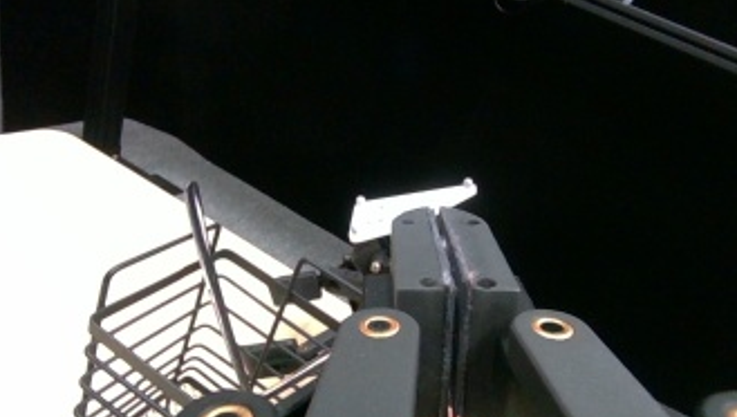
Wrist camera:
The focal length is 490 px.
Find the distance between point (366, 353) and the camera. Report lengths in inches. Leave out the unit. 2.5
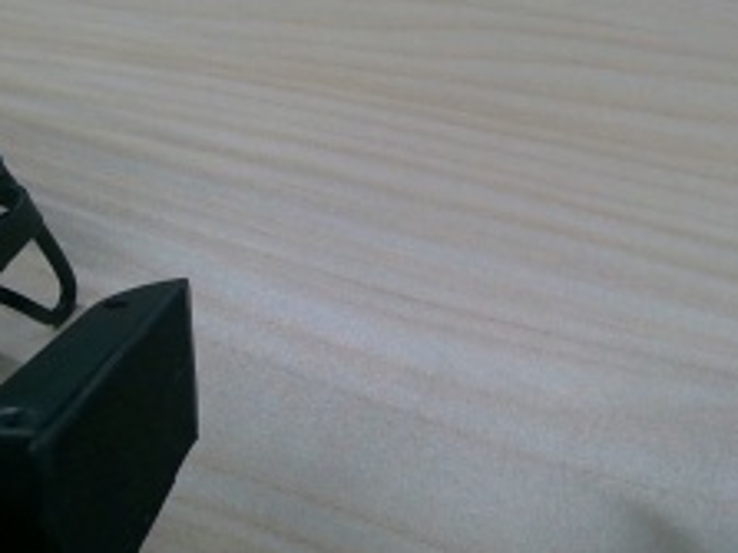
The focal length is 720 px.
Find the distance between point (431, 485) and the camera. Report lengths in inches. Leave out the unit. 4.9
